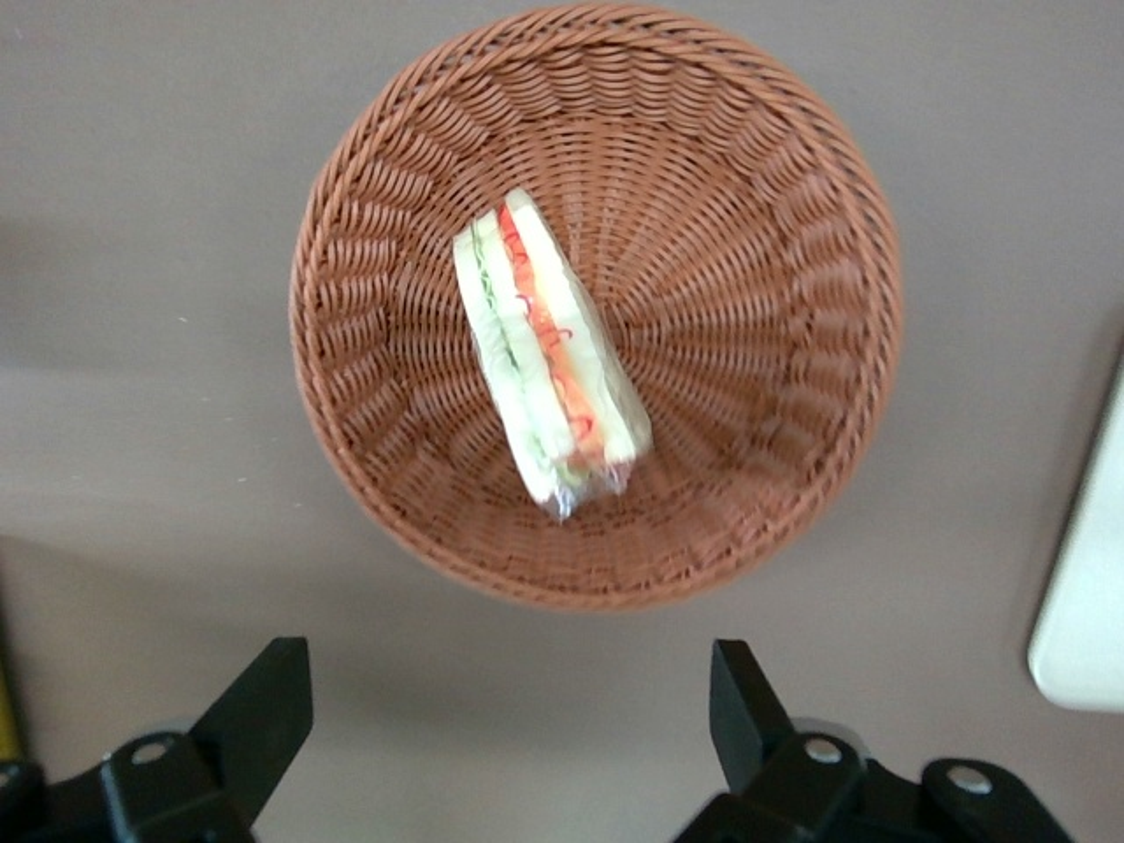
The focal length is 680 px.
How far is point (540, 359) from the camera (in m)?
0.288
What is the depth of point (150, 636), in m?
0.455
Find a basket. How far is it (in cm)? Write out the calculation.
Position in the image: (773, 230)
Edge pixels: (290, 306), (900, 306)
Apparent size = 900 - 290 = 610 px
True size ≈ 28.7 cm
Depth = focal length · true size / apparent size = 680 · 28.7 / 610 = 32.0 cm
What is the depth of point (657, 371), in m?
0.369
